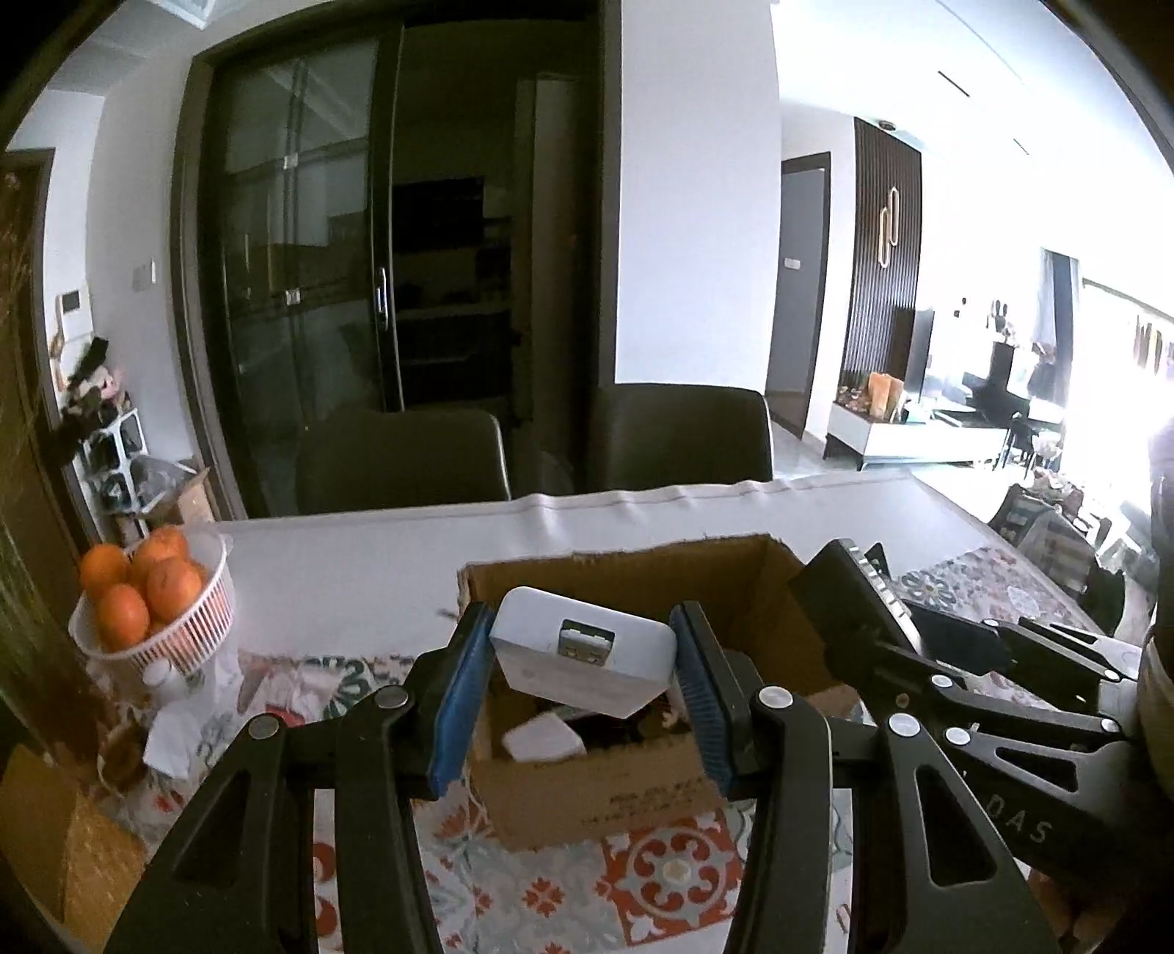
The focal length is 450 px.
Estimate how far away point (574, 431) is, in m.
1.745
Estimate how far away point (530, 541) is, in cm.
57.8
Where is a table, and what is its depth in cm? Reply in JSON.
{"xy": [382, 580], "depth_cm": 49.7}
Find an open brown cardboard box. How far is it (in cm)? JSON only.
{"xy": [610, 786], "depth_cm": 19.4}
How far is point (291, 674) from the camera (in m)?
0.300
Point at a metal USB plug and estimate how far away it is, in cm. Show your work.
Location: (584, 650)
Opposite edges: (559, 636), (611, 650)
Span in pixels = √((611 − 559)² + (650 − 636)²) = 54 px
Real span ≈ 1.3 cm
Depth = focal length × real span / span in pixels = 450 × 1.3 / 54 = 10.8 cm
